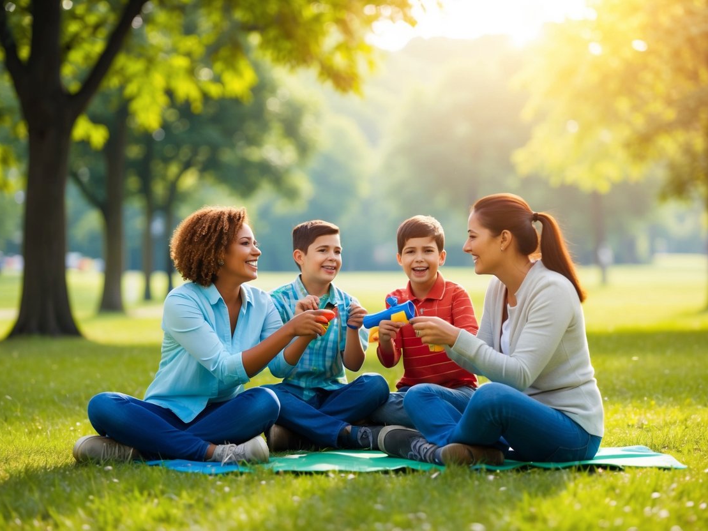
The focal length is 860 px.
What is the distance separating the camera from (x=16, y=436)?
6183 mm

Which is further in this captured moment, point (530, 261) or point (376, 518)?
point (530, 261)

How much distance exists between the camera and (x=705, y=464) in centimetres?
486

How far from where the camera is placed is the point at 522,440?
184 inches

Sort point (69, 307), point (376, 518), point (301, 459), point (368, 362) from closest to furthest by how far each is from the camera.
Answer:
point (376, 518) < point (301, 459) < point (368, 362) < point (69, 307)

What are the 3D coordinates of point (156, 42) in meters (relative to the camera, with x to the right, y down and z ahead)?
(-4.77, -5.40, 20.73)

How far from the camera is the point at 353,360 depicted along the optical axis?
224 inches

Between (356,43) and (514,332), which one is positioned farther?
(356,43)

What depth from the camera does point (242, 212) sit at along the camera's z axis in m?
5.45

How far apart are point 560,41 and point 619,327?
7.58 m

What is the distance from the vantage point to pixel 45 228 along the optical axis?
14492 millimetres

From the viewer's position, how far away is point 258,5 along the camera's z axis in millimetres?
15855

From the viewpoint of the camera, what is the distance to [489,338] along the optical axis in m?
5.19

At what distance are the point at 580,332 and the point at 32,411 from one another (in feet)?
16.2

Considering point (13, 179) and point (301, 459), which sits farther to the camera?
point (13, 179)

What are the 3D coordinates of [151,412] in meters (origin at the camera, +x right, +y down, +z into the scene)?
(-1.20, 0.87, 5.06)

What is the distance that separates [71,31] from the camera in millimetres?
16846

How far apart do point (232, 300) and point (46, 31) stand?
1071 centimetres

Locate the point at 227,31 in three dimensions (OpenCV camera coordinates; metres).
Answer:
(-2.46, -4.55, 16.66)

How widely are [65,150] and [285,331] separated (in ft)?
36.4

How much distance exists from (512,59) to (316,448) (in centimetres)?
5111

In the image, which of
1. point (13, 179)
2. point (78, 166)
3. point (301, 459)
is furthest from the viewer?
point (78, 166)

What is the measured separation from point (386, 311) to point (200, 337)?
110 centimetres
